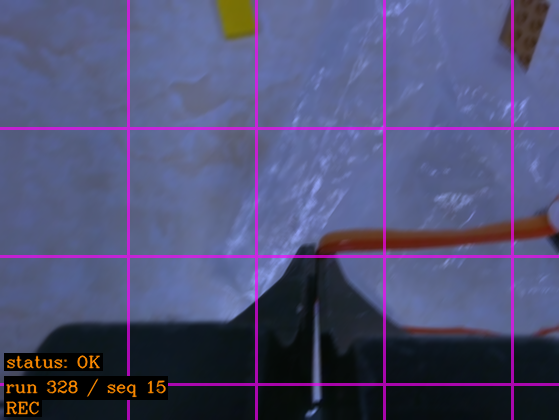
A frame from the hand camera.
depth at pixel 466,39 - 314mm
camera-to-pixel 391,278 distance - 324mm
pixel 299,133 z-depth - 307mm
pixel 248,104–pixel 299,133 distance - 47mm
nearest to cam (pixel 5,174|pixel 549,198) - pixel 5,174
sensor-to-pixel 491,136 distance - 323mm
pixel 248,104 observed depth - 301mm
